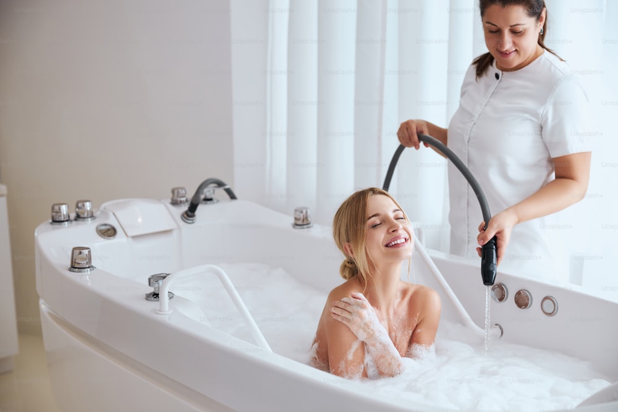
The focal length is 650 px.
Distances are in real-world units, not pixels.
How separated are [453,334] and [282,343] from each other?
0.42 meters

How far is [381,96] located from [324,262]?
24.8 inches

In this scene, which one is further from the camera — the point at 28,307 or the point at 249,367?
the point at 28,307

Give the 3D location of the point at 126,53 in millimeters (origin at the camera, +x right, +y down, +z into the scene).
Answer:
(-828, -694, 2957)

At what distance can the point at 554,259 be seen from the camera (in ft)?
5.24

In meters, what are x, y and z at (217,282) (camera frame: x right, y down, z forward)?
(-0.28, 0.24, 2.03)

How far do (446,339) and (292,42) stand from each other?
1.43 m

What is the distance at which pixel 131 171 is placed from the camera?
3043 millimetres

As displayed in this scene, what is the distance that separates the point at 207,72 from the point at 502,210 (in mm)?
1613

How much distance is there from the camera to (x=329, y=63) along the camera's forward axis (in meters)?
2.38

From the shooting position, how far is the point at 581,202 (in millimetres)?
1735

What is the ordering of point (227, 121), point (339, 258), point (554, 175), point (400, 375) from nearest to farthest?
point (400, 375), point (554, 175), point (339, 258), point (227, 121)

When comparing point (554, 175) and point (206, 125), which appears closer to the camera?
point (554, 175)

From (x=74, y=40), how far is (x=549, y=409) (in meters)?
2.65

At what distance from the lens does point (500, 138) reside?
1580 mm

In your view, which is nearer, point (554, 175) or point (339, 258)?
point (554, 175)

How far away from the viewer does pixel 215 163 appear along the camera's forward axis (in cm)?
285

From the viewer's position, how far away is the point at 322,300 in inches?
74.1

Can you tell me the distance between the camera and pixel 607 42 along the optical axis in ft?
5.51

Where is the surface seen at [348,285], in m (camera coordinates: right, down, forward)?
(0.09, 0.18, 1.44)

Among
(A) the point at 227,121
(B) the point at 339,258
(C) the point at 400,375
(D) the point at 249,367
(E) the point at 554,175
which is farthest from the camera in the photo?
(A) the point at 227,121

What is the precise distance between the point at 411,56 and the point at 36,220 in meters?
2.01

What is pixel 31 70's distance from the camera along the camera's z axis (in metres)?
3.04
